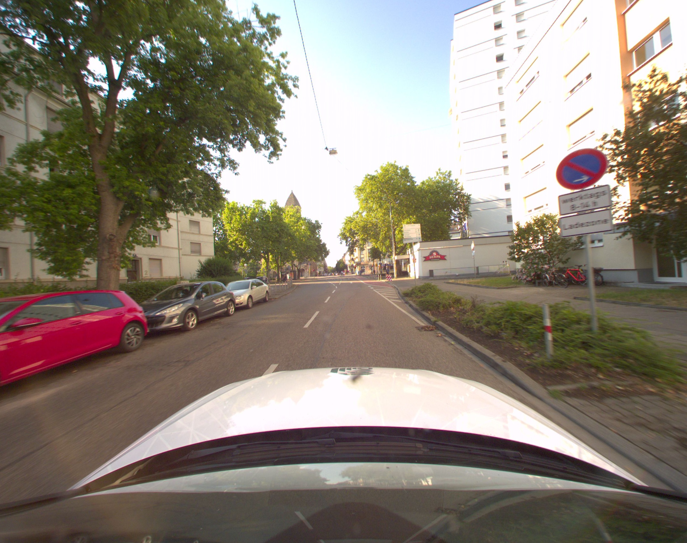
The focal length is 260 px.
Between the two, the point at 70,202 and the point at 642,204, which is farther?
the point at 70,202

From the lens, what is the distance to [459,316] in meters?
6.63

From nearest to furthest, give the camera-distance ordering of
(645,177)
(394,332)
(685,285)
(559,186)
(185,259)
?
(559,186), (394,332), (645,177), (685,285), (185,259)

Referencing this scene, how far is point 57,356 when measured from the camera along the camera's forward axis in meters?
4.23

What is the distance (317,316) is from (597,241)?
14.8 m

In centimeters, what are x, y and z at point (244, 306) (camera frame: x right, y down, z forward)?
(-495, 174, 1226)

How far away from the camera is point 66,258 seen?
1085cm

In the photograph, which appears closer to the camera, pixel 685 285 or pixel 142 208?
pixel 685 285

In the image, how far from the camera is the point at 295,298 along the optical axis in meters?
16.4

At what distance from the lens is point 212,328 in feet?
26.8

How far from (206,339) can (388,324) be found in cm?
479

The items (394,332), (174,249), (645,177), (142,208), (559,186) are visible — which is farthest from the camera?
(174,249)

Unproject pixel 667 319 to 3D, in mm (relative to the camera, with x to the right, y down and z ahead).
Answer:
(6845, 1045, 5513)

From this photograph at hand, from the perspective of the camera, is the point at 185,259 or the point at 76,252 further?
the point at 185,259

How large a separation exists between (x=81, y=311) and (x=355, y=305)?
8.89 m

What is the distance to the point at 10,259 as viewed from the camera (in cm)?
1396

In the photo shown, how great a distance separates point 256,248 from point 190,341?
4267cm

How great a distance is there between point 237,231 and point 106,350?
44.2 meters

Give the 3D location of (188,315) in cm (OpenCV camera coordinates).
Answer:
(-491, 138, 791)

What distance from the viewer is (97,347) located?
16.0 ft

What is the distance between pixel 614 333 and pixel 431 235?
38.1 m

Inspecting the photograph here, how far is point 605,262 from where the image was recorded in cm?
1258

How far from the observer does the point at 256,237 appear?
46896 mm
